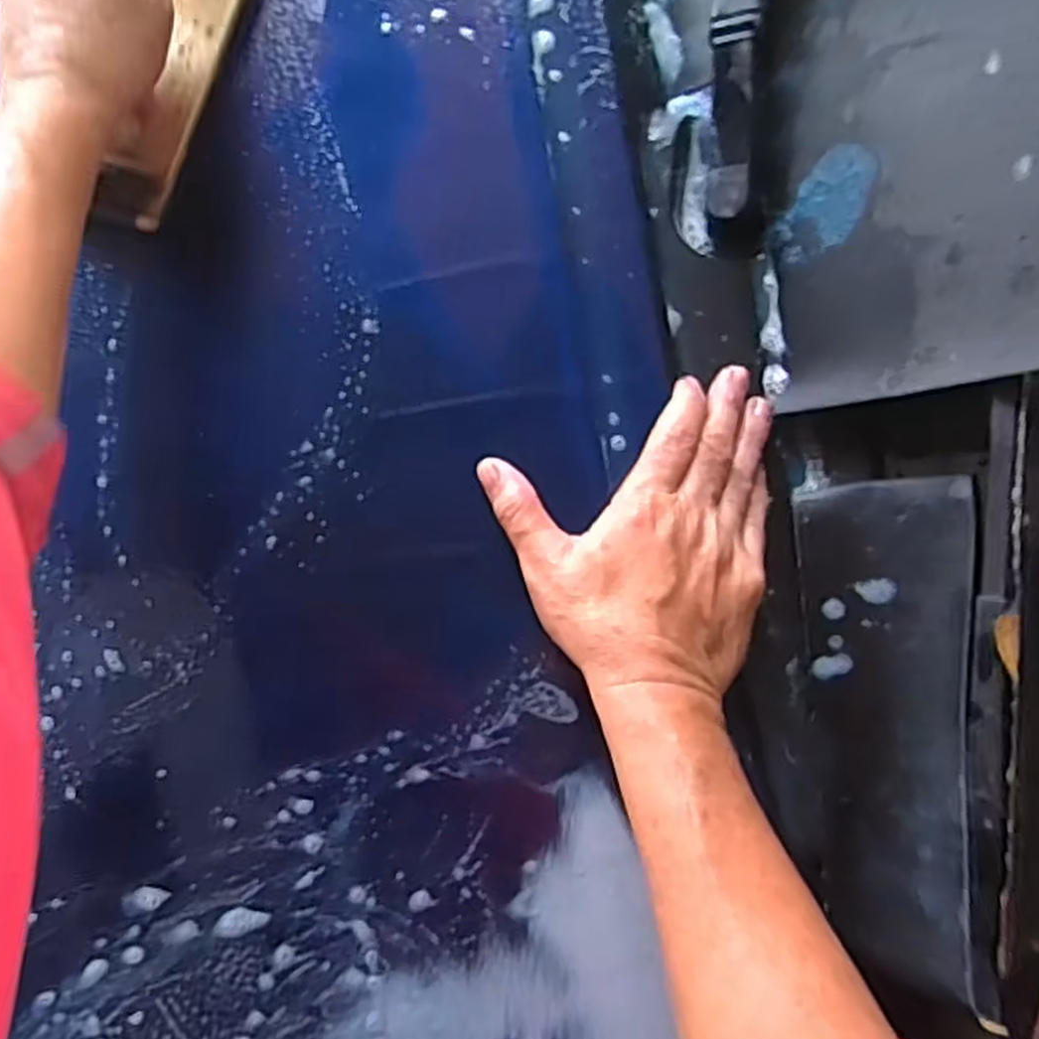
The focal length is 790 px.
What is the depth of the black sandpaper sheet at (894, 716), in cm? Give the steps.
Edge pixels: (891, 478), (912, 989)
True span ≈ 25.4 cm
Span in pixels = √((912 - 891)² + (989 - 478)²) = 511 px
Depth = focal length · true span / span in pixels = 790 · 25.4 / 511 = 39.3 cm
